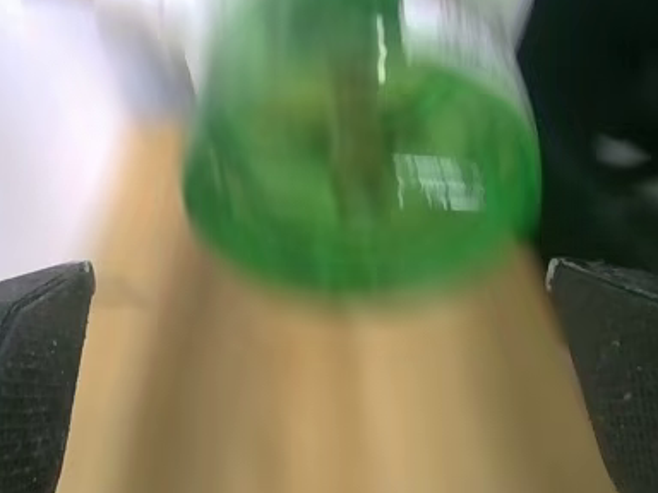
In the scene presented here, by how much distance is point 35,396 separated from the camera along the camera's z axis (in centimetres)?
7.5

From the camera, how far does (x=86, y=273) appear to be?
0.319 ft

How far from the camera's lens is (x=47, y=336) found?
80 millimetres

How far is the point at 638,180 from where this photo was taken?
2.653 ft
